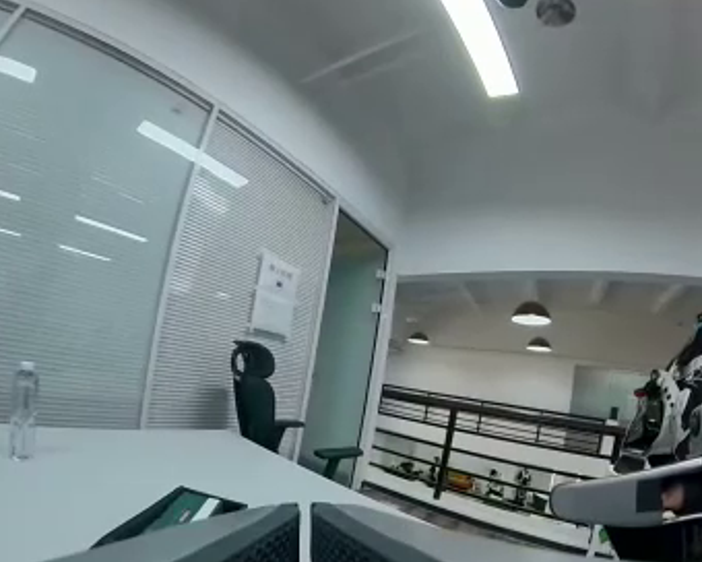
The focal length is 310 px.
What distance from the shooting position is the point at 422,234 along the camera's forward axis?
122.33 inches

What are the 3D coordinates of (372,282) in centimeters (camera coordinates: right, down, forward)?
(20.4, 0.6, 296.5)

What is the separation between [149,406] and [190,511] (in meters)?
1.055

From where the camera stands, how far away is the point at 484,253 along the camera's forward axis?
2.674 metres

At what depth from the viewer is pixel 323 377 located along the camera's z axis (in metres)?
2.677

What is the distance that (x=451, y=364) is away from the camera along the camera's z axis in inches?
199.53

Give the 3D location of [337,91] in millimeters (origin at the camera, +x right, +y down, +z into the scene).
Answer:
(-73, -1590, 2528)

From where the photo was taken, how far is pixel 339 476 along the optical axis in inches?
93.48

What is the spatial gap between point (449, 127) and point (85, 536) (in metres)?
3.618

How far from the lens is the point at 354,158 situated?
2.664 meters

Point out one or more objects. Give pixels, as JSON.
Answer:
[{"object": "small clear bottle", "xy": [21, 408]}]

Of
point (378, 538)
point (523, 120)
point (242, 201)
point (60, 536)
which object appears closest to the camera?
point (378, 538)

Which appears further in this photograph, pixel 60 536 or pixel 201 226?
pixel 201 226

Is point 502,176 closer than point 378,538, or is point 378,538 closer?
point 378,538

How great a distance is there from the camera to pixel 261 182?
1816mm

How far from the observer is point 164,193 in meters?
1.305

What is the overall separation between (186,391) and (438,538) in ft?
4.990

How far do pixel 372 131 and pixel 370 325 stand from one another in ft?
6.007
